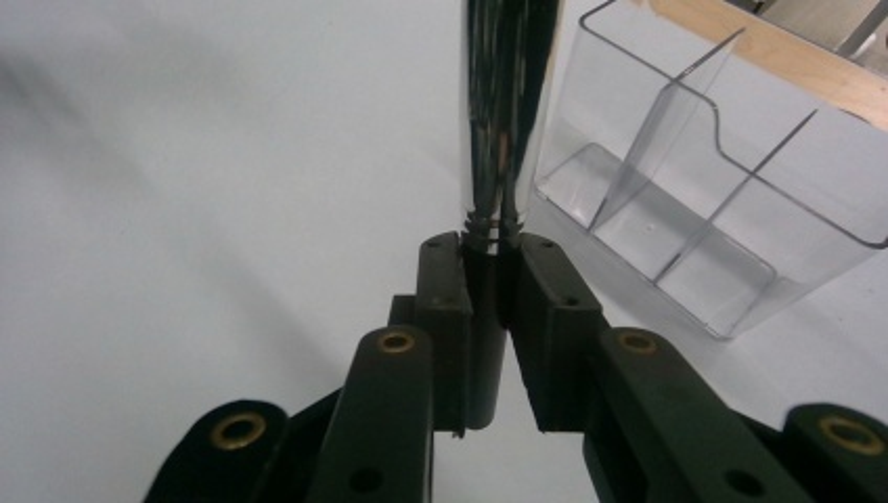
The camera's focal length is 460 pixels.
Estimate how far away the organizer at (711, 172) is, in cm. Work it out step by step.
Real size ≈ 12.1 cm
Edge pixels: (569, 73), (847, 267)
Size in the image = √((847 − 569)² + (267 − 73)²) = 339 px
Distance = focal length × real size ÷ size in the image = 460 × 12.1 ÷ 339 = 16.4 cm
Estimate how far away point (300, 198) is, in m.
0.256
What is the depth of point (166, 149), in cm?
27.2
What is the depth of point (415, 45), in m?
0.330
